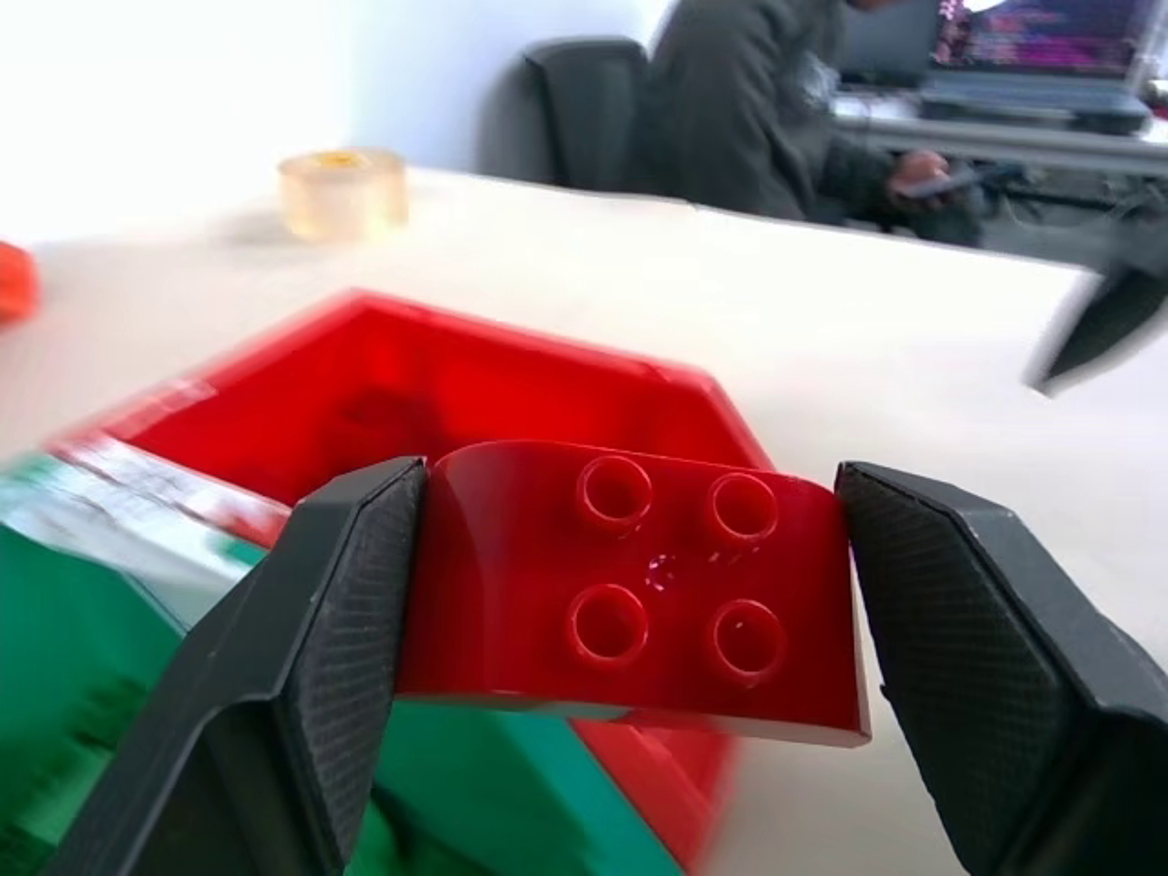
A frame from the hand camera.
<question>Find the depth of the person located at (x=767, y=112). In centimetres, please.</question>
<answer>89.4 centimetres</answer>
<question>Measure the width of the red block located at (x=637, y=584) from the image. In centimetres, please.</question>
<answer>3.1 centimetres</answer>
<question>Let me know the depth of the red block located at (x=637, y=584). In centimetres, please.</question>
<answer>8.5 centimetres</answer>
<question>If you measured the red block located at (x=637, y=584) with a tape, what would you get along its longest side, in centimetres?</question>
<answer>5.5 centimetres</answer>
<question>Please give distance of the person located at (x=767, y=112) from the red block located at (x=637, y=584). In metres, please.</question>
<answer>0.944 metres</answer>
